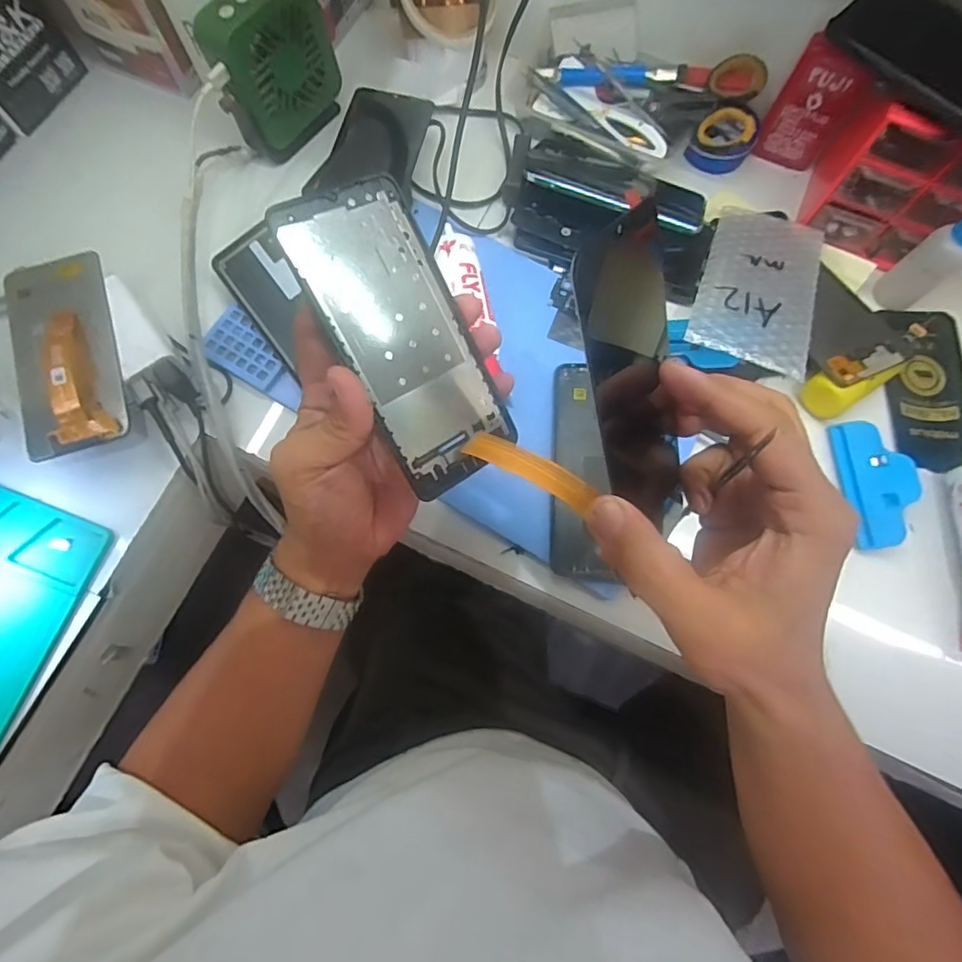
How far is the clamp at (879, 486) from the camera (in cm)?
41.6
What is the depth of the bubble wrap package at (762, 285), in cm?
43.4
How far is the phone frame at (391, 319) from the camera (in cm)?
28.6
